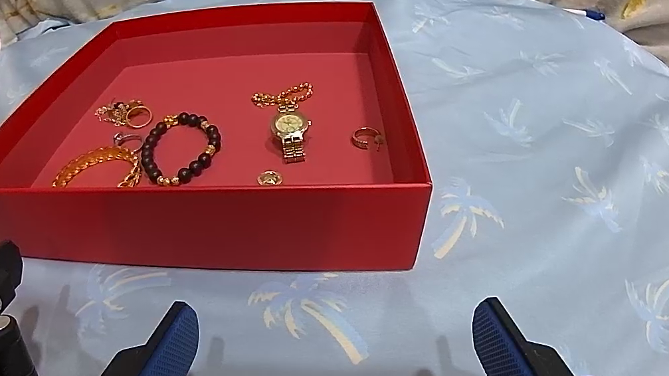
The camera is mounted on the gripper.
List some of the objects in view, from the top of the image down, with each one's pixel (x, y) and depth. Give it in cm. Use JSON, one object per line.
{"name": "gold chain bracelet", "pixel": [287, 100], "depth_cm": 28.5}
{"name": "gold ring", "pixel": [118, 113], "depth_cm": 27.7}
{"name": "gold wristwatch", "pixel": [289, 127], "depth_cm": 23.7}
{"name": "gold ring", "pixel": [366, 138], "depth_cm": 25.4}
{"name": "gold ring", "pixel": [93, 157], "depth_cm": 23.5}
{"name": "dark beaded bracelet", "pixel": [194, 169], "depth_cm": 22.5}

